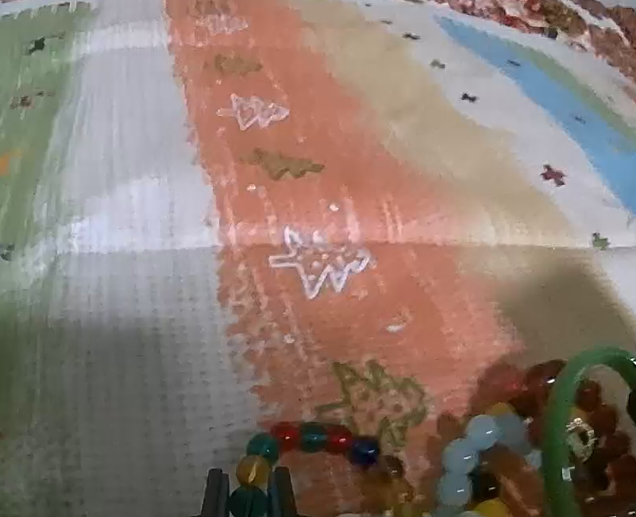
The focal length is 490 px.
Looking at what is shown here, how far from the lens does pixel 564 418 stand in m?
0.133

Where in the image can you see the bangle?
(560, 439)

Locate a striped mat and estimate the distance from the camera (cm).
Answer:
(120, 239), 18.5 cm

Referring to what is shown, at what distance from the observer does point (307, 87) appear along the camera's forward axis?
1.056 ft

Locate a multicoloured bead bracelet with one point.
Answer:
[318,439]

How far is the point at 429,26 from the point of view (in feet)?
1.684

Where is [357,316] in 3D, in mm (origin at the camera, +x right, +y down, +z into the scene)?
(15, 21, 183)

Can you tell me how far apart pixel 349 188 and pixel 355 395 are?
0.378 ft

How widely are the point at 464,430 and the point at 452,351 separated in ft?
0.110

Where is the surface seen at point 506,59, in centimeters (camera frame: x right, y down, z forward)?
(22.1, -24.0, 50.8)

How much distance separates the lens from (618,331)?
21.8cm

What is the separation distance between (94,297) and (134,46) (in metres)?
0.252

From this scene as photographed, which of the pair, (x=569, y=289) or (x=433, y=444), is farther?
(x=569, y=289)

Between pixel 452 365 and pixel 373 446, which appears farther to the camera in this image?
pixel 452 365

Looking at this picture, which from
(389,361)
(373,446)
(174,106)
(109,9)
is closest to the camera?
(373,446)

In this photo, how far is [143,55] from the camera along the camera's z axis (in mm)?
321

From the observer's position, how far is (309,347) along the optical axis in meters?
0.167

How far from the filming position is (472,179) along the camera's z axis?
11.01 inches

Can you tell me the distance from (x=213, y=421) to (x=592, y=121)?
1.612 feet

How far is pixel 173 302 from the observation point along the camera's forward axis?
0.169 m
